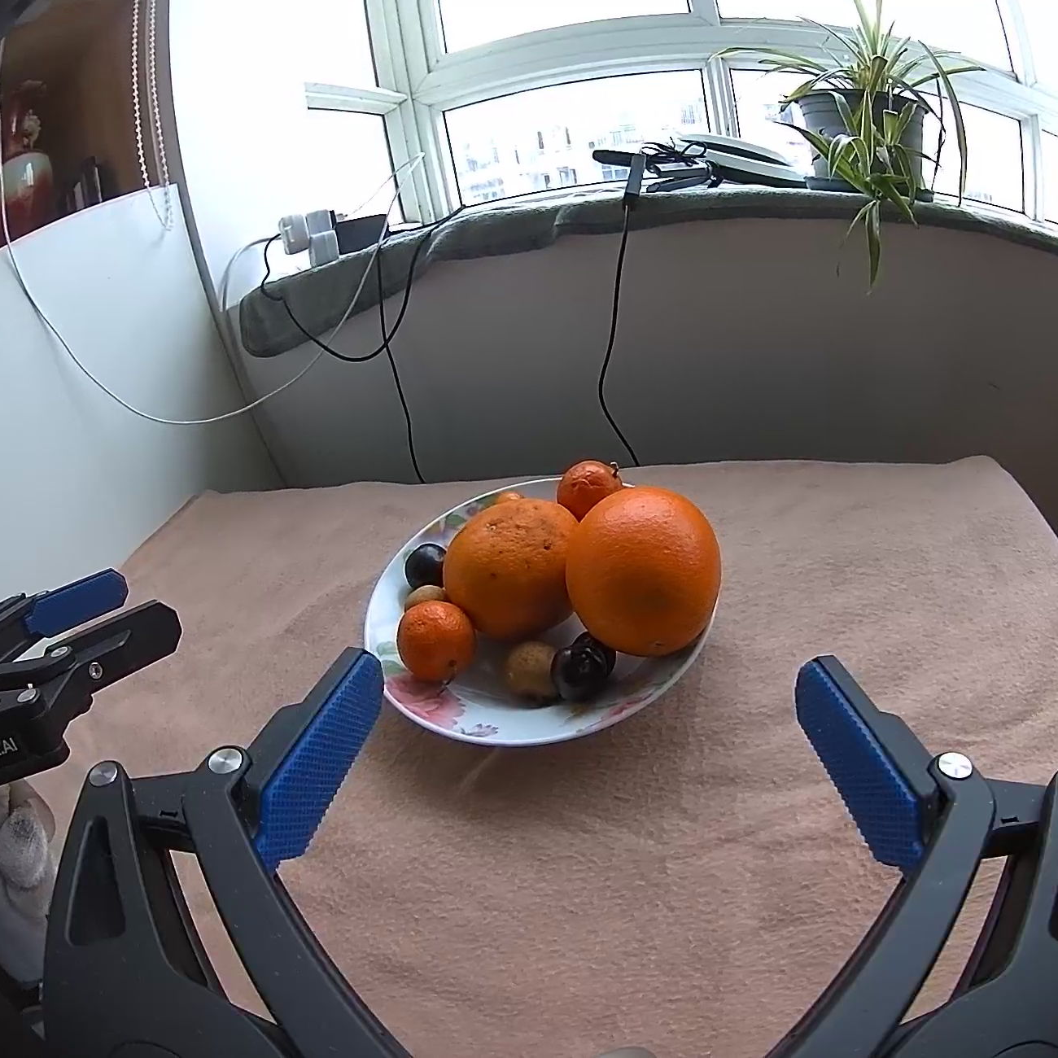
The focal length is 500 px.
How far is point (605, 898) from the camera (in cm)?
14.3
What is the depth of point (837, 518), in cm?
28.8
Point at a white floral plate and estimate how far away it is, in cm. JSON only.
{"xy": [476, 706], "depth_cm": 20.5}
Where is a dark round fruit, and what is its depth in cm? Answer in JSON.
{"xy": [580, 674], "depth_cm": 19.7}
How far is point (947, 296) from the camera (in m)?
0.360
